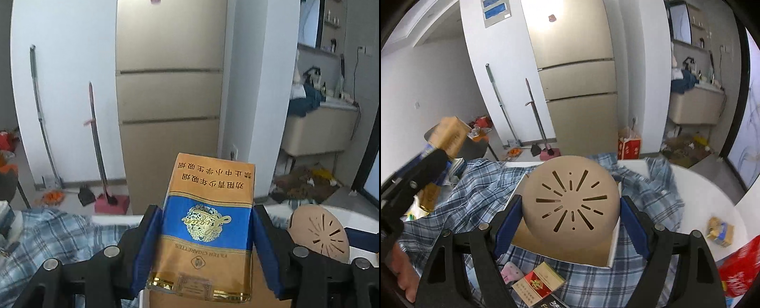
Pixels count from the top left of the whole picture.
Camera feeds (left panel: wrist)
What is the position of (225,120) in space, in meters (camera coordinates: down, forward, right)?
(-0.276, 1.734, 0.289)

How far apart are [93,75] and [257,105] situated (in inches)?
43.74

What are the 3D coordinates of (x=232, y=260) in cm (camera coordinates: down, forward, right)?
(5.3, 9.6, 2.0)

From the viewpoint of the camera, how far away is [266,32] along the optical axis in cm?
103.3

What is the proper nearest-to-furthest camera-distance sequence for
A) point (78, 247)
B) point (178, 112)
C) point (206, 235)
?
point (206, 235) → point (78, 247) → point (178, 112)

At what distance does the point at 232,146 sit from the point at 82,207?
4.133ft

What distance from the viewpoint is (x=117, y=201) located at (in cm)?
145.8

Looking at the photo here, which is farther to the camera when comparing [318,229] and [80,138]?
[80,138]

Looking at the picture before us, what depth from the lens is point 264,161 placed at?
1.447 metres

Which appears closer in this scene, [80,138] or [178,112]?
[178,112]

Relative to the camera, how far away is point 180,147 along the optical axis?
45.91 inches

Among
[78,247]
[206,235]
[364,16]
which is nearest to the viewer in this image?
[206,235]

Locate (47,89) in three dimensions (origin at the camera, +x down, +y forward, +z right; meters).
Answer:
(-0.463, 1.293, -1.048)

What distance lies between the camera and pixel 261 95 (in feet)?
3.976

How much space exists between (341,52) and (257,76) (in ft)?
4.201

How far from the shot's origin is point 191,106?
107.9 cm

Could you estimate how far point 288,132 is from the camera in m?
1.431

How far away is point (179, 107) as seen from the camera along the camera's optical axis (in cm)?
106.6

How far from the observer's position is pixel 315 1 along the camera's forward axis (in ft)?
4.477

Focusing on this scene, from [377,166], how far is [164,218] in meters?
2.166

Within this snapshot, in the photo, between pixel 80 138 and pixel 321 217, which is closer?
pixel 321 217

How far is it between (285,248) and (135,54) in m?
1.007

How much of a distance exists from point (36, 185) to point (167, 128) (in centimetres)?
142.9
